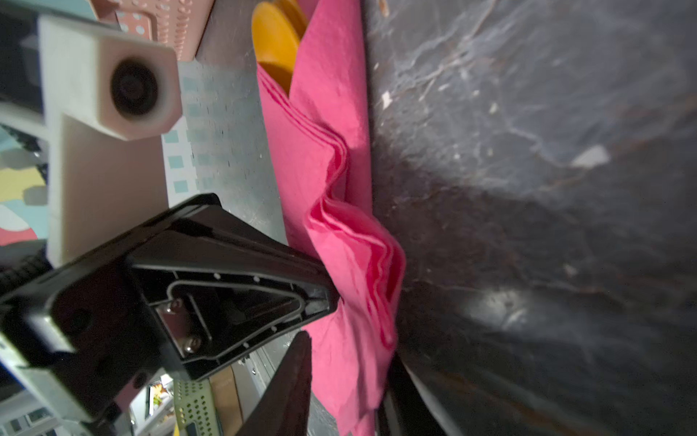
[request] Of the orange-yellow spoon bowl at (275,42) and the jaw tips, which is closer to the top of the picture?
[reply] the orange-yellow spoon bowl at (275,42)
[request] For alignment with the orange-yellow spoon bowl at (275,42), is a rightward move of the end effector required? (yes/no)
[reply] no
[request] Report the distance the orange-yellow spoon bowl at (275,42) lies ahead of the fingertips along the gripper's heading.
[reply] about 0.047 meters
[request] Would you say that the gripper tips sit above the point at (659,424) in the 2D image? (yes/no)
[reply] yes
